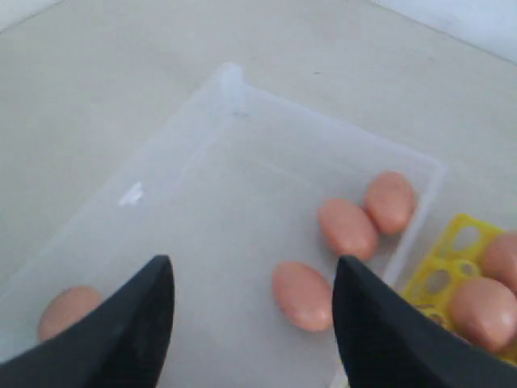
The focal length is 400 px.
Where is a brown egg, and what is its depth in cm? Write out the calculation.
Position in the image: (302, 294)
Opposite edges: (302, 263), (302, 328)
Span in the image = 328 - 263 = 65 px
True span ≈ 4.7 cm
Depth = focal length × true span / span in the image = 400 × 4.7 / 65 = 28.9 cm
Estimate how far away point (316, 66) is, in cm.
50.7
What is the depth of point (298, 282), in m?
0.304
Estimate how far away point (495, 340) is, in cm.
24.6
